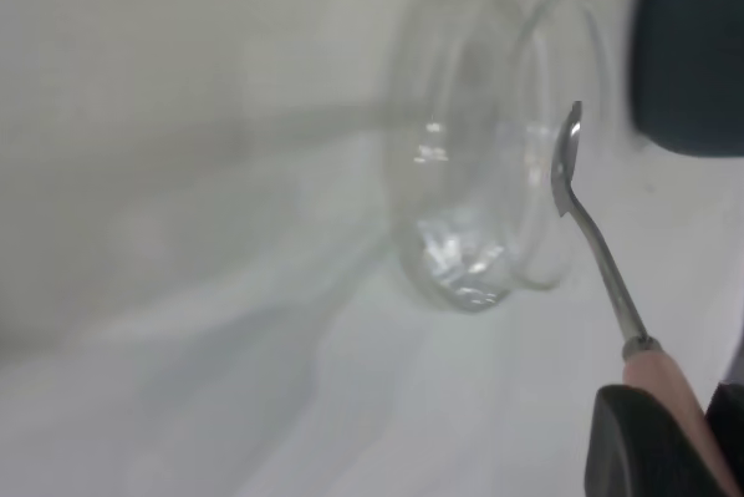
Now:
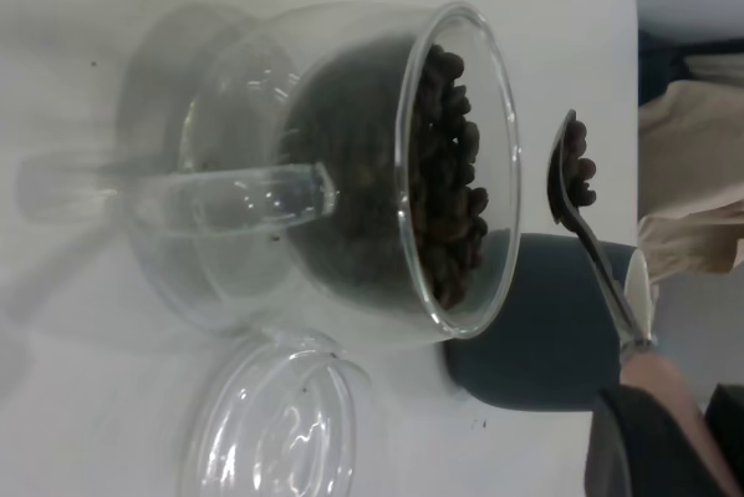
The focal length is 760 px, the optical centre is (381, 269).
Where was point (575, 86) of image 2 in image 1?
out of view
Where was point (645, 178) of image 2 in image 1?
out of view
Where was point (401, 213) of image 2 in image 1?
out of view
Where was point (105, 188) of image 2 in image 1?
out of view
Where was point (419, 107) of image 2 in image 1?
out of view
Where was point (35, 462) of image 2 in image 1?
[232, 35]
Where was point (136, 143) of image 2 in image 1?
out of view
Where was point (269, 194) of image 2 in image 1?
out of view
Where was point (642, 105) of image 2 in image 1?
out of view
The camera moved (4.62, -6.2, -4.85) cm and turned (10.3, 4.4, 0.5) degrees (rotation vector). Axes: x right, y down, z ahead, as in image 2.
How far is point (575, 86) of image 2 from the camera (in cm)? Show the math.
Match in image 1: out of view, so can't triangulate
Depth by eye ≈ 62.8 cm
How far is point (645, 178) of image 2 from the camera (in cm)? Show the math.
Match in image 1: out of view, so can't triangulate
Depth by eye ≈ 105.1 cm
